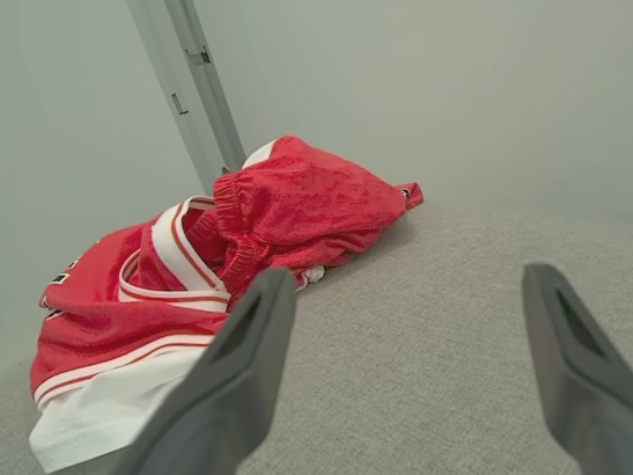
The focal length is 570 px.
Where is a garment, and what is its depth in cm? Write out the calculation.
Location: (190, 287)
Edges: (36, 404), (341, 157)
Size in the image = √((341 - 36)² + (404 - 157)²) = 392 px
Physical size ≈ 27.6 cm
Distance = focal length · physical size / size in the image = 570 · 27.6 / 392 = 40.1 cm
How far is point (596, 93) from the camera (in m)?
0.723
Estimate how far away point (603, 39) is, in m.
0.688
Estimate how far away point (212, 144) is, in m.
1.220
